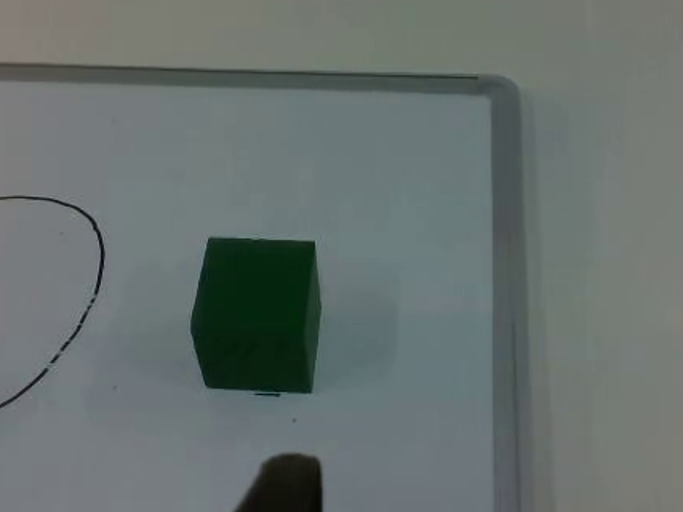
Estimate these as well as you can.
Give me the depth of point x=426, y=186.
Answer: 51.5cm
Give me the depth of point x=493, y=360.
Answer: 43.9cm
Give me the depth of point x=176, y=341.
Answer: 45.6cm
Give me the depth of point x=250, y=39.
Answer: 61.0cm
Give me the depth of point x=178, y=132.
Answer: 55.2cm
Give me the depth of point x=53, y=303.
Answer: 47.5cm
